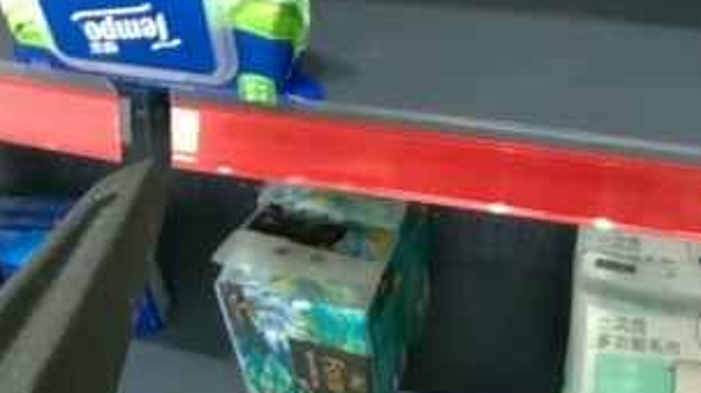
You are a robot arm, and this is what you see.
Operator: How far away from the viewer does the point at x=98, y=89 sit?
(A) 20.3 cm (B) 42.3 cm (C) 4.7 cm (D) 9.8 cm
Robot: (B) 42.3 cm
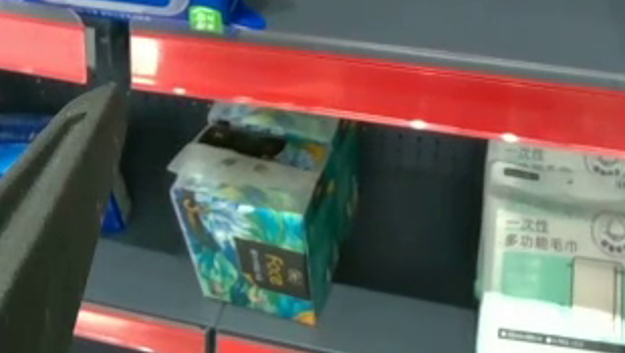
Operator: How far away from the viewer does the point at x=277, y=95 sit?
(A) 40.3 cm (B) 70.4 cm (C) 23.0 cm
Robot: (A) 40.3 cm
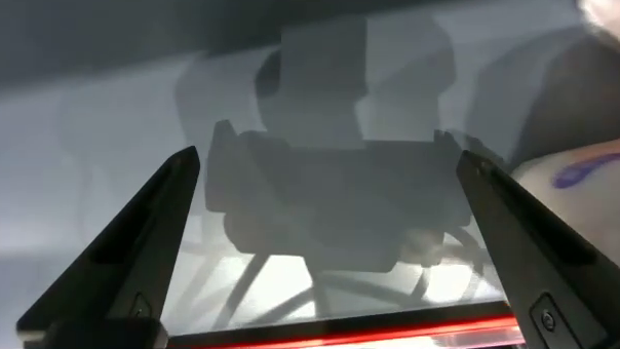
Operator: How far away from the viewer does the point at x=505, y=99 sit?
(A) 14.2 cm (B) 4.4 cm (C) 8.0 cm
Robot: (A) 14.2 cm
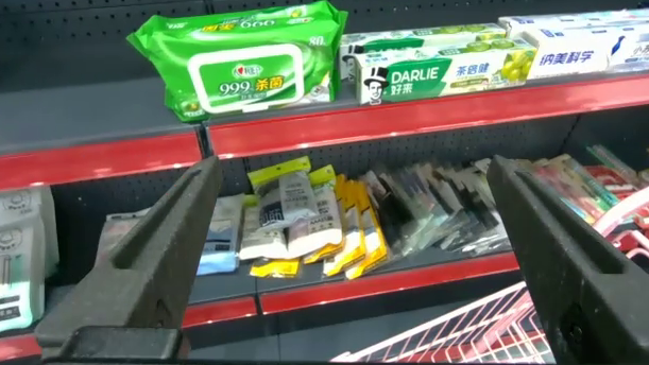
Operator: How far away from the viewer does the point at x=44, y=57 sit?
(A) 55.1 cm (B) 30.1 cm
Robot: (A) 55.1 cm
